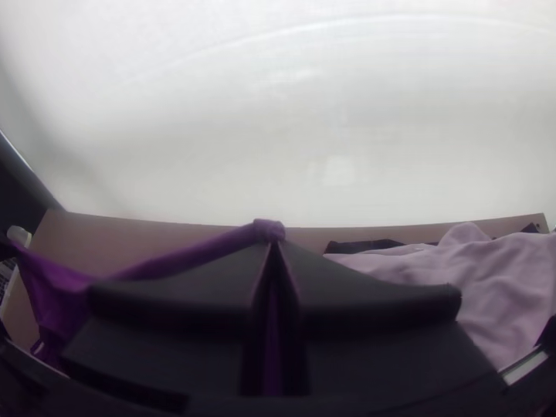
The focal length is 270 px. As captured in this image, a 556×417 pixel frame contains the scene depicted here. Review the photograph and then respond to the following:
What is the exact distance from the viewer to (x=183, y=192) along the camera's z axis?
0.559 m

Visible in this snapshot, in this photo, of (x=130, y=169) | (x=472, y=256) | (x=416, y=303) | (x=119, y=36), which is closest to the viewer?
(x=416, y=303)

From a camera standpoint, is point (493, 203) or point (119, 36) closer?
point (119, 36)

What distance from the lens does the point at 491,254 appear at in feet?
0.586

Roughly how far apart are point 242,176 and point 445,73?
0.374 meters

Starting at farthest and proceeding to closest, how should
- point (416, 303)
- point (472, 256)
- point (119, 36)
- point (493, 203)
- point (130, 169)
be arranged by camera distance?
point (130, 169) → point (493, 203) → point (119, 36) → point (472, 256) → point (416, 303)

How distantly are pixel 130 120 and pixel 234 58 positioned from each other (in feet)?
0.832

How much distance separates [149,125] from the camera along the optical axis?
0.421m

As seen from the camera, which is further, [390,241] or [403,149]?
[403,149]

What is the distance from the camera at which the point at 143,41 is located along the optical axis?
0.952 ft

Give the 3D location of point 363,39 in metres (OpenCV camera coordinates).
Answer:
(0.101, -0.193, 0.251)

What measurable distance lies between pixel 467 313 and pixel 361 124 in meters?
0.278

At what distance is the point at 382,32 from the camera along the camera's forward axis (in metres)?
0.239

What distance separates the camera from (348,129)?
356 mm

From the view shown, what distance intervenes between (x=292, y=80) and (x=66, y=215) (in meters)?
0.688

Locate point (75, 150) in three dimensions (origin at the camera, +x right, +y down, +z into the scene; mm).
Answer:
(-525, -133, 526)

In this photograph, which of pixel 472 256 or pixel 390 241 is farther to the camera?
pixel 390 241

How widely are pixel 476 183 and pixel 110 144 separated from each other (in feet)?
2.411

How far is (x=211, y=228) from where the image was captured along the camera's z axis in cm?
40.0

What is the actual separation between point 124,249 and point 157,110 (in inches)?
10.09

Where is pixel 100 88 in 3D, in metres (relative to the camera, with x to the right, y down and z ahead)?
(-0.326, -0.208, 0.365)

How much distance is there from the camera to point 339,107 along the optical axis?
330mm

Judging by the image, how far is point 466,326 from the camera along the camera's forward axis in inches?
5.99
